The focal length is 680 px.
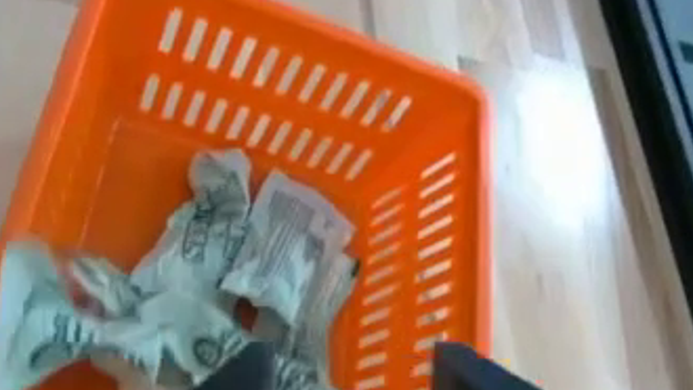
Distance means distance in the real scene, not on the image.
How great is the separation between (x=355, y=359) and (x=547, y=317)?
8.8cm

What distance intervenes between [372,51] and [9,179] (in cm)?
10.8

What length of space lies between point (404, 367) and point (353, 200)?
0.07 metres

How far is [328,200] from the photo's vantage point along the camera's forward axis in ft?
0.76

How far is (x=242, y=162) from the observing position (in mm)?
215

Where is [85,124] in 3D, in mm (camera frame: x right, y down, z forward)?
(-64, -17, 166)

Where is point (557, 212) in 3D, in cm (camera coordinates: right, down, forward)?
(8.5, 0.8, 28.3)

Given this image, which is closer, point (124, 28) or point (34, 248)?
point (34, 248)

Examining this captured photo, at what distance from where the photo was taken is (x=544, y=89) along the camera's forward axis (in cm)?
31.3

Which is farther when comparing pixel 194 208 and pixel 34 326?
pixel 194 208

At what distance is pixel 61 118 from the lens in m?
0.14

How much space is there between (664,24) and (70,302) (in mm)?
315

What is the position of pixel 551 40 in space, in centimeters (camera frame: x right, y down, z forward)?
(9.4, -7.0, 33.1)

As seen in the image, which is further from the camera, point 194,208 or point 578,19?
point 578,19

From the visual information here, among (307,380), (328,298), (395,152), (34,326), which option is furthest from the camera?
(395,152)

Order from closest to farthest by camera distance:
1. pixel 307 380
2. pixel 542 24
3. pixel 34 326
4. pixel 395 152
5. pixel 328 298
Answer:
pixel 34 326 → pixel 307 380 → pixel 328 298 → pixel 395 152 → pixel 542 24

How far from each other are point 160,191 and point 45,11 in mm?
71

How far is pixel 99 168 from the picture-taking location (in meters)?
0.20

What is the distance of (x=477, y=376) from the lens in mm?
91

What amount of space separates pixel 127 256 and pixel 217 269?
0.092 ft

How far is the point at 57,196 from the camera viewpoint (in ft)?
0.50

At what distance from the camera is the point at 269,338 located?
18.1 centimetres

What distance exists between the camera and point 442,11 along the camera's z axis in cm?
30.5
